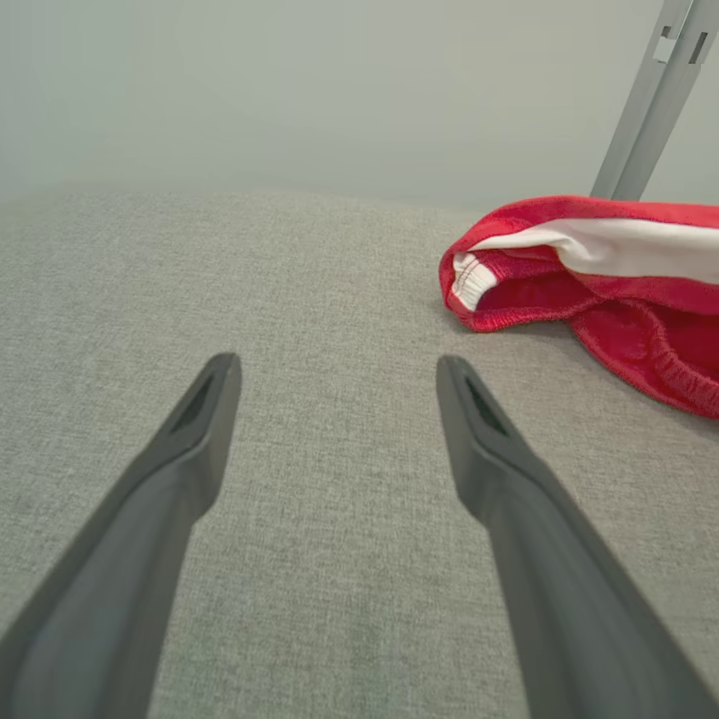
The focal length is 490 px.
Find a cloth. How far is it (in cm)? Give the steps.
Pixel: (710, 296)
Opposite edges: (692, 412), (704, 207)
Size in pixels = √((704 - 692)² + (412 - 207)²) = 205 px
Physical size ≈ 9.3 cm
Depth = focal length · physical size / size in pixels = 490 · 9.3 / 205 = 22.2 cm
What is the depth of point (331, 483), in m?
0.19
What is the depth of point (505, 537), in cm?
7.4
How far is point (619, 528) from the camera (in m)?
0.18
